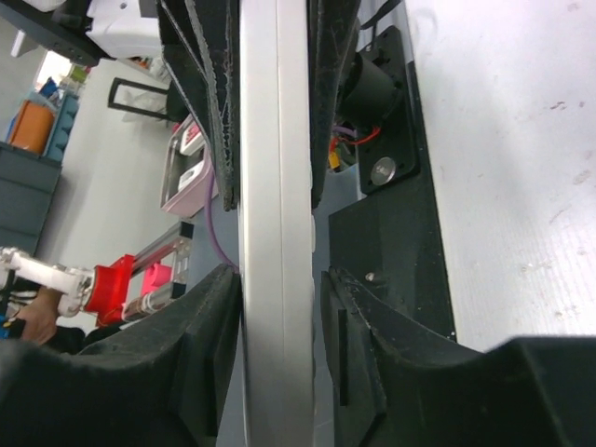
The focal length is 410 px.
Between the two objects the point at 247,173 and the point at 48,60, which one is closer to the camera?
the point at 247,173

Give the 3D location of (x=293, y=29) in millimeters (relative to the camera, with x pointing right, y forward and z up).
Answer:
(-1, 112, 54)

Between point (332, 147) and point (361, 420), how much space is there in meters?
0.41

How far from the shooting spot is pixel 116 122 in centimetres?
278.0

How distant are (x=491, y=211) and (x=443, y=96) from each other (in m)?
0.13

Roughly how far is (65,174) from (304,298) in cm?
280.3

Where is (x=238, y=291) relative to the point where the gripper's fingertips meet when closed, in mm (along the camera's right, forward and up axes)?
(-13, -19, -4)

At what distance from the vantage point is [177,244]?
0.82 m

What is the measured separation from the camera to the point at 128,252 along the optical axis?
8.385ft

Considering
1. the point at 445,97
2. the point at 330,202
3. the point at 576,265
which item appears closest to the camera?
the point at 576,265

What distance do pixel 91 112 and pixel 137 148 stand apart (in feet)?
1.24

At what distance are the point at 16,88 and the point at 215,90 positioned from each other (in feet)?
11.33

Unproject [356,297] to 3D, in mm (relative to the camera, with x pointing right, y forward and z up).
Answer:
(16, 109, -20)

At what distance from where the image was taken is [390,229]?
0.39 m

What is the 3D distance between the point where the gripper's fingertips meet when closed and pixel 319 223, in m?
0.33

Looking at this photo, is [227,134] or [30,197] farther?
[30,197]

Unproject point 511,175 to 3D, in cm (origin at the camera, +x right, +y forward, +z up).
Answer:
(16.4, 31.3, 3.7)

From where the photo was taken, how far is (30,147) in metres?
2.54

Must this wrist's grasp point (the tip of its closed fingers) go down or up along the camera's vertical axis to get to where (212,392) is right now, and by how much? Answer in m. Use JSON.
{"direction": "down", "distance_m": 0.028}

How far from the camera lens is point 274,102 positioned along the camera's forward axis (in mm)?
112

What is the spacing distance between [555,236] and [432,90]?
0.636 ft

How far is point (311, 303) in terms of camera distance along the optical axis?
11.3 centimetres

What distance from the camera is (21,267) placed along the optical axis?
0.97 metres

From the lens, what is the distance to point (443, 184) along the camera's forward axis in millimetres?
360

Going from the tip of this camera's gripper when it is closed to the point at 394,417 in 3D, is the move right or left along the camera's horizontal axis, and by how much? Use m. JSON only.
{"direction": "right", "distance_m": 0.023}

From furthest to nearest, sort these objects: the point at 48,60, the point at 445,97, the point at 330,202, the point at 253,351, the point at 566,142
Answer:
the point at 48,60 → the point at 330,202 → the point at 445,97 → the point at 566,142 → the point at 253,351

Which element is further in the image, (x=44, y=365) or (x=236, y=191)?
(x=236, y=191)
